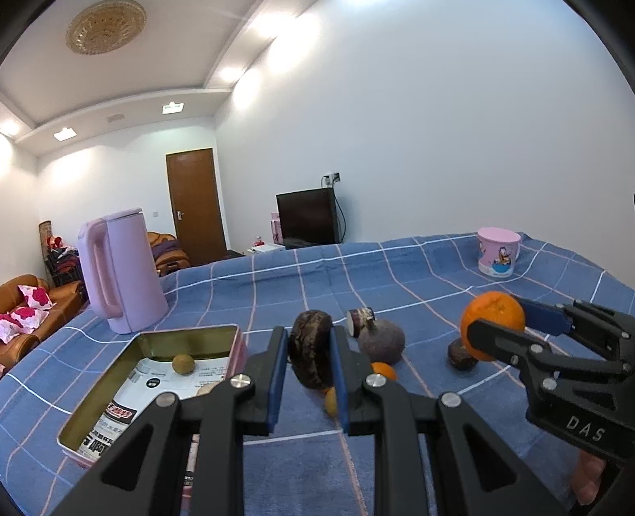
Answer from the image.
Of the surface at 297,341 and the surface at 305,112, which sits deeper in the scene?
the surface at 305,112
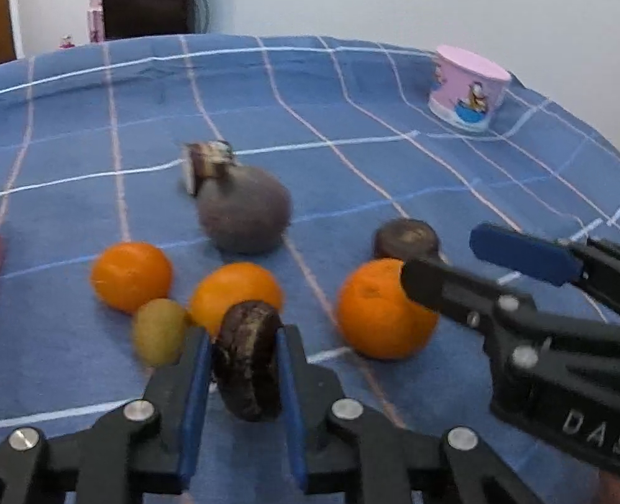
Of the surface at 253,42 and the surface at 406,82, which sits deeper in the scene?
the surface at 406,82
